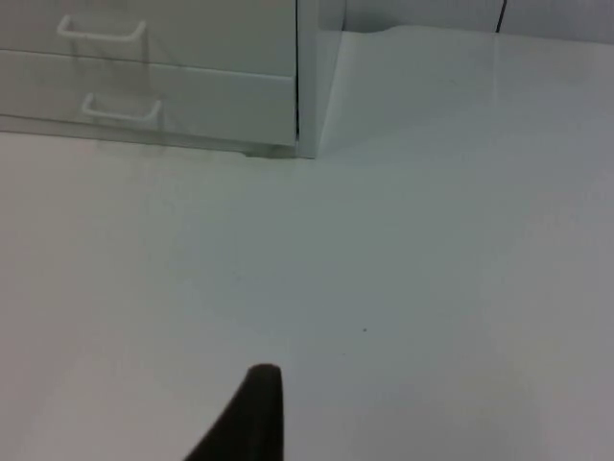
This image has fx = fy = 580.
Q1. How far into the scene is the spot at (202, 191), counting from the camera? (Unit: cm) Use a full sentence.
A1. The camera is separated from the spot at (202, 191) by 55.2 cm.

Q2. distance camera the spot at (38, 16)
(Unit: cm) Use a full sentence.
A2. The estimated depth of the spot at (38, 16) from the camera is 49.1 cm.

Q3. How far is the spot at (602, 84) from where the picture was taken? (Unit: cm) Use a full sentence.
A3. The camera sees the spot at (602, 84) at a depth of 65.4 cm.

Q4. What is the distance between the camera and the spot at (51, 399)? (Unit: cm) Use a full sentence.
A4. From where the picture was taken, the spot at (51, 399) is about 42.1 cm away.

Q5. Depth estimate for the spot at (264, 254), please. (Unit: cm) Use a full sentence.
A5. The estimated depth of the spot at (264, 254) from the camera is 50.3 cm.

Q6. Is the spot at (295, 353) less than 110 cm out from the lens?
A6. Yes

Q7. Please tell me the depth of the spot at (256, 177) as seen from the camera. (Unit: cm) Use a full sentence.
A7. The depth of the spot at (256, 177) is 56.3 cm.

